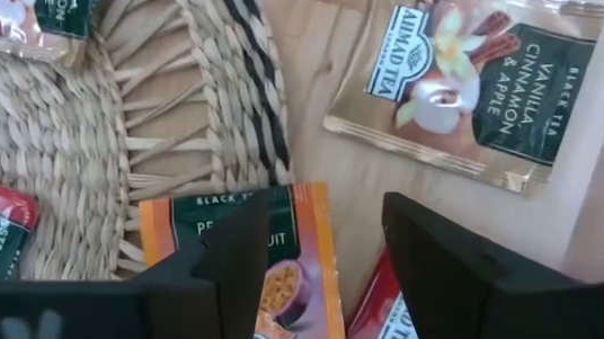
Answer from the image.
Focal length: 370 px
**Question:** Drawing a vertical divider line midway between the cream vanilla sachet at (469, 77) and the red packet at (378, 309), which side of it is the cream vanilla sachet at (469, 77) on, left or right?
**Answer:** right

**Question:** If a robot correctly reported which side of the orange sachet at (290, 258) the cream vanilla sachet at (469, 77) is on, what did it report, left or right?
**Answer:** right

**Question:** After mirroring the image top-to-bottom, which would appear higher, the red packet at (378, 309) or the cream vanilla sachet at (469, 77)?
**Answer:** the red packet

